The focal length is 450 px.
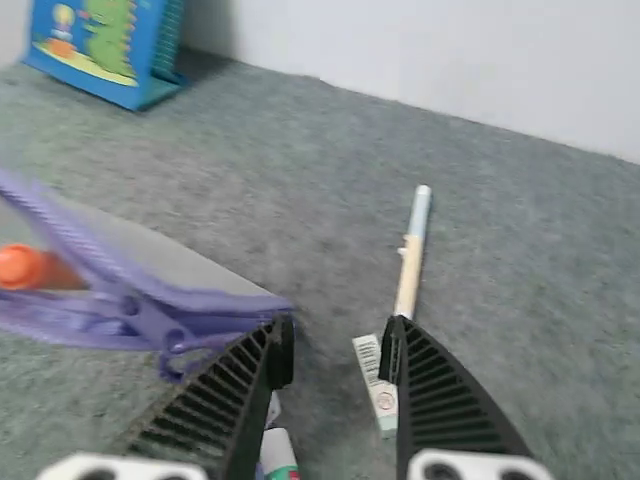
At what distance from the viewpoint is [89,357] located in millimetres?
300

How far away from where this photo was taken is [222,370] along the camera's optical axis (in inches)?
3.65

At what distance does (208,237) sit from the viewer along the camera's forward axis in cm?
36.7

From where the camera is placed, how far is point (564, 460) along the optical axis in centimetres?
25.0

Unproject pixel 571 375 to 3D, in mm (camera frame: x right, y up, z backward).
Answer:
(151, -84, -283)

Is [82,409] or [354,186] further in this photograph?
[354,186]

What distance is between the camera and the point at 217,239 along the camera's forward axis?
366 mm

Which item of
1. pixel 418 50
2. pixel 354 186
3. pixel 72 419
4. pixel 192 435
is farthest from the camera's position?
pixel 418 50

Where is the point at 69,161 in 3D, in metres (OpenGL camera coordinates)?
(-0.252, 0.077, -0.438)

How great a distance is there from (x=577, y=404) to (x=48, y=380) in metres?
0.329

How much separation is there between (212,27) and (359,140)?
257 millimetres

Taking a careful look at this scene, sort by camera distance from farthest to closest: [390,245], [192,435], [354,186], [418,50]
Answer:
[418,50]
[354,186]
[390,245]
[192,435]

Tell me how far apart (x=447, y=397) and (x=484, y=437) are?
1.2cm

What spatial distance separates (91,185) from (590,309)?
1.384 feet

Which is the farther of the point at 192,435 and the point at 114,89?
the point at 114,89

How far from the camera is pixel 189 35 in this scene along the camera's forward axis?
1.894 feet

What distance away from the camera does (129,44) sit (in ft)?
1.551

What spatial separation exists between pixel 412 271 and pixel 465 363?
0.240ft

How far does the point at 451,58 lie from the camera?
0.438 m

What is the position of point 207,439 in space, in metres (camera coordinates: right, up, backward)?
(-0.021, -0.033, -0.076)

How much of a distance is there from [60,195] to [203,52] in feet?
0.901

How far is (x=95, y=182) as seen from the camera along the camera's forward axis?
0.417 metres
